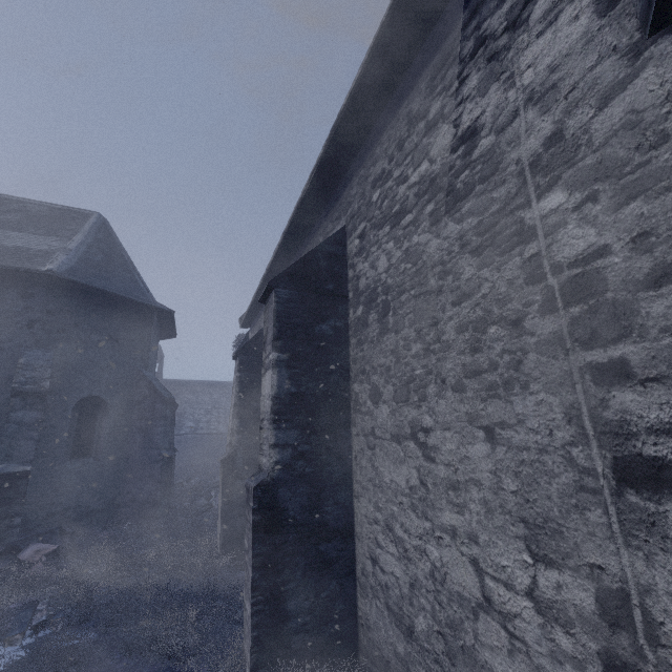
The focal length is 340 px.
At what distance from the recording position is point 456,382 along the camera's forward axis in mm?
2768

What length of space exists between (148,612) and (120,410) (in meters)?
7.43

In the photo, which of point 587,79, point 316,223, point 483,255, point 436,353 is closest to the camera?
point 587,79

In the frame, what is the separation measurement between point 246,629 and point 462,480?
3133 mm

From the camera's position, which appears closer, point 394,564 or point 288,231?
point 394,564

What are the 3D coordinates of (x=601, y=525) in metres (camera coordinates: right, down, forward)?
(1.37, 0.98, 1.74)

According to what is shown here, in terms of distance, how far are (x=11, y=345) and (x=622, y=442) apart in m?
12.5

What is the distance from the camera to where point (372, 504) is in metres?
3.81

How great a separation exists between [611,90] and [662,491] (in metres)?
2.10

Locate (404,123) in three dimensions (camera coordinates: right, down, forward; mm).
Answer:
(789, -2440, 3855)

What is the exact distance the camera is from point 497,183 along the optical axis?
255cm

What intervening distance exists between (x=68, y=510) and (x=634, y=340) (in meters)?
12.7

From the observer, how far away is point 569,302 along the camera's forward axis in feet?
6.49

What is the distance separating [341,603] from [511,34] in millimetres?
5678

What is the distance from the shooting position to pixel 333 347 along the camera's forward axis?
15.2 feet

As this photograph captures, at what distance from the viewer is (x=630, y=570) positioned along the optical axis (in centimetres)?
161

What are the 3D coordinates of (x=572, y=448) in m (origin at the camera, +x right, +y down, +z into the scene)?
(1.34, 0.64, 1.90)

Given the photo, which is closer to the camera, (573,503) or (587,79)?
(573,503)

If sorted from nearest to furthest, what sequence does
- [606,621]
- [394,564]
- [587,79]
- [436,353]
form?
[606,621] → [587,79] → [436,353] → [394,564]

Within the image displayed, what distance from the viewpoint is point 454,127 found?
3061 mm

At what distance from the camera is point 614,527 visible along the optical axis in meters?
1.68

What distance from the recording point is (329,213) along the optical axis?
19.5 feet

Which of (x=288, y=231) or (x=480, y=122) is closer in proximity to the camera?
(x=480, y=122)
